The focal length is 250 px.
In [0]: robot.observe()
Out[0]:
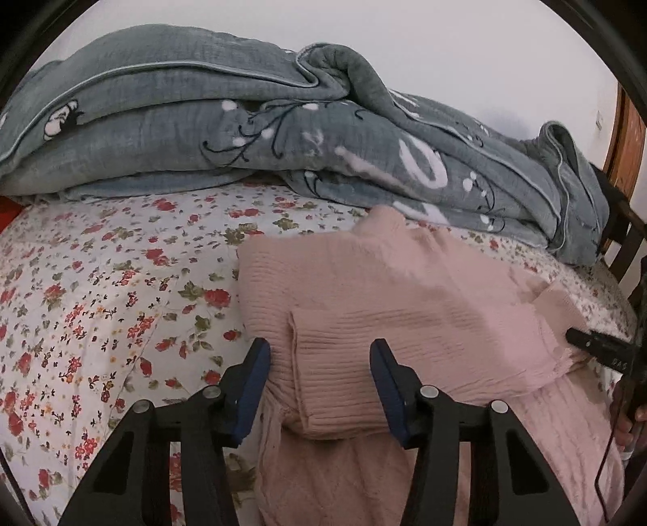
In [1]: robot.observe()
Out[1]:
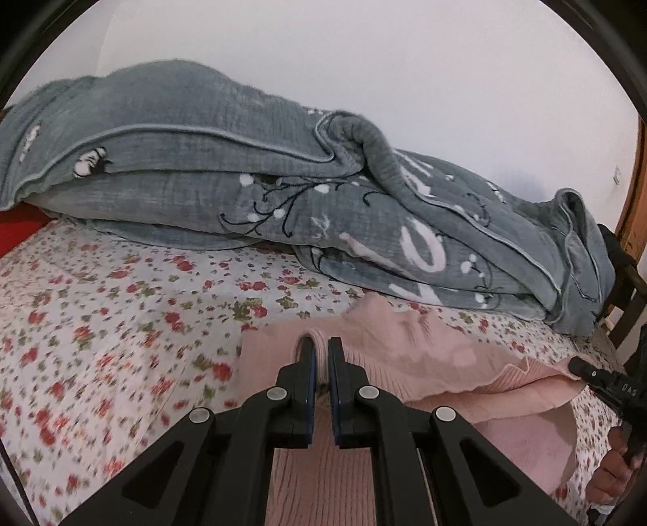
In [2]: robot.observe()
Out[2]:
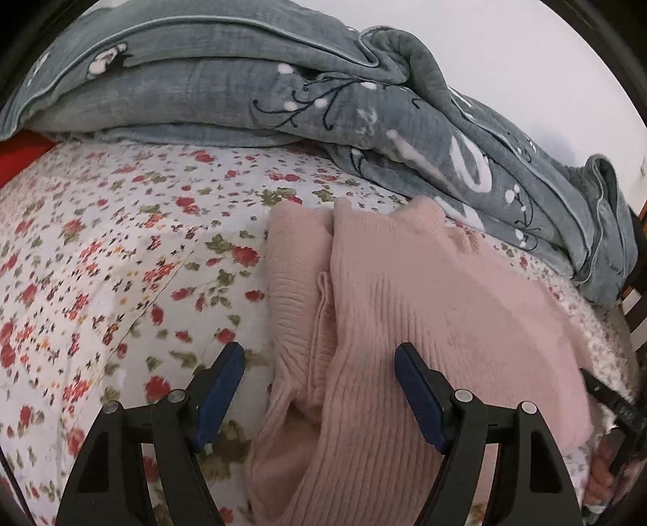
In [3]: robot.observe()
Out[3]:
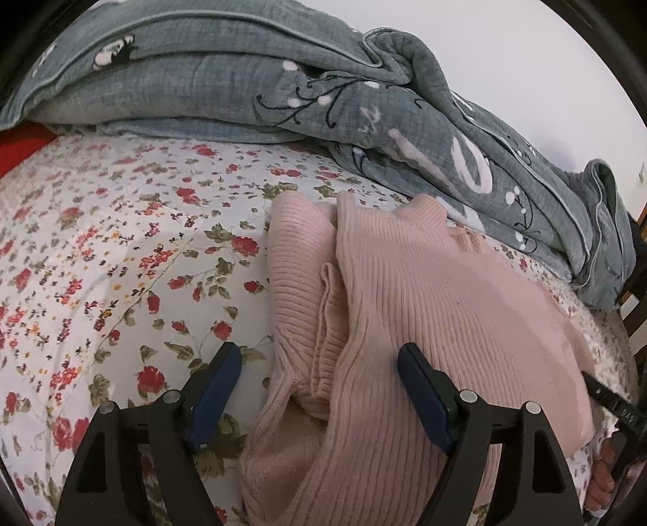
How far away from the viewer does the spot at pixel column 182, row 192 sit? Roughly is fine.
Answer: 184 millimeters
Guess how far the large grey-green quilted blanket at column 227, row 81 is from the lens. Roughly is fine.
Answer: 202 millimeters
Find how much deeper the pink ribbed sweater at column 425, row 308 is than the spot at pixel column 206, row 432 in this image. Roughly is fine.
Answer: 71 millimeters
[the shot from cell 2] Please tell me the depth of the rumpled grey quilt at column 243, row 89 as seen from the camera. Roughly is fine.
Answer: 211 millimeters
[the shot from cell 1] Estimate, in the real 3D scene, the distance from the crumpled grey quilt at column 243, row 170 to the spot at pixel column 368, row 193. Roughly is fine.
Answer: 174 millimeters
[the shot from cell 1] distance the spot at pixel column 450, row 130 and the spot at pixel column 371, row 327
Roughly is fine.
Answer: 603 millimeters
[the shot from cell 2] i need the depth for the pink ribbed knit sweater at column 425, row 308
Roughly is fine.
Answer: 141 millimeters
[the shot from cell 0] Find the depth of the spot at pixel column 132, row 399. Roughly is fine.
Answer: 95 millimeters
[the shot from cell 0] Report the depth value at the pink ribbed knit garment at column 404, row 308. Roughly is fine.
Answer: 176 millimeters
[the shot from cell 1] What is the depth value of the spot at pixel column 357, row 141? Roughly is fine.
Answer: 330 millimeters
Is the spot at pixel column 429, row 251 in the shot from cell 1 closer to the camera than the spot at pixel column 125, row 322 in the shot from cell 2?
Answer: No
